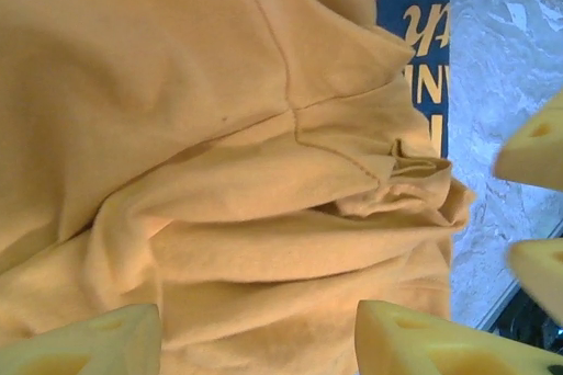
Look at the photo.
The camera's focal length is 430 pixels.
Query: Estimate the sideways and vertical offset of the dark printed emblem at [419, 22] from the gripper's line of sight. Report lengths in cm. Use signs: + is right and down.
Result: [9.3, -4.0]
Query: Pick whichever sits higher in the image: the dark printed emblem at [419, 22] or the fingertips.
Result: the dark printed emblem at [419, 22]
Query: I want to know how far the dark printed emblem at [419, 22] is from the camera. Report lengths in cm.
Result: 24.2
